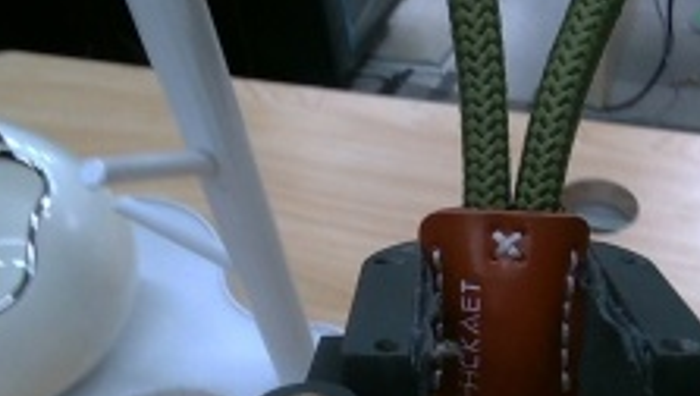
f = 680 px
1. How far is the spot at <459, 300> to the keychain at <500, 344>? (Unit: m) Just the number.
0.008
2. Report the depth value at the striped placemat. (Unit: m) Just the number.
Not in this picture
